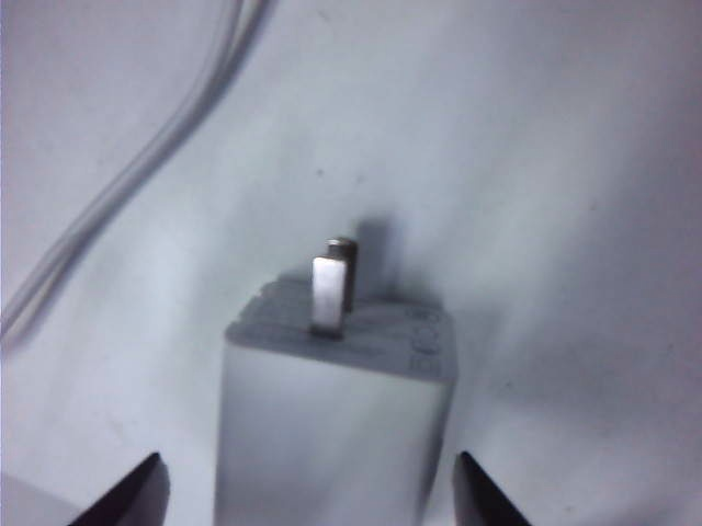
> How much lateral travel brings the tool tip in line with the plug?
Right: 0.006 m.
> Vertical misalignment, gripper frame, to the plug: how much and which way?
Up: 0.019 m.
